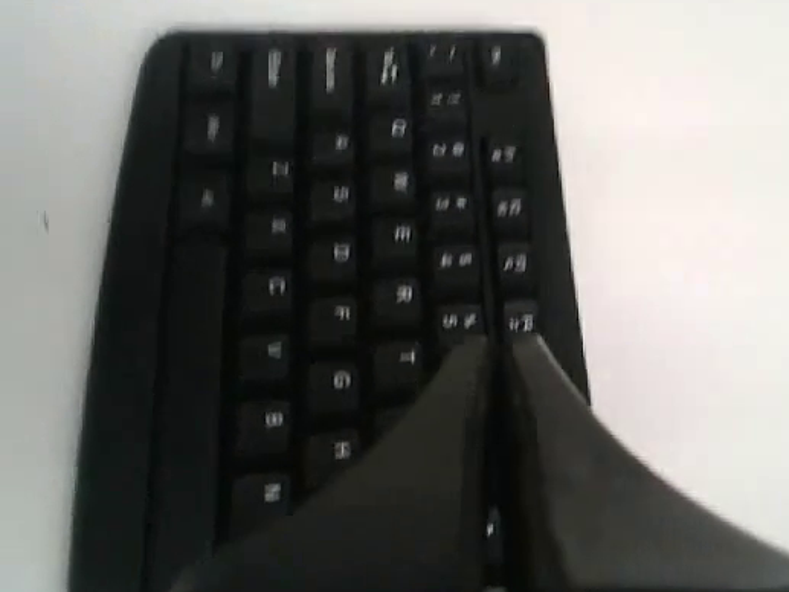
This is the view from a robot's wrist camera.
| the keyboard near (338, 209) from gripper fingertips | 13.2 centimeters |
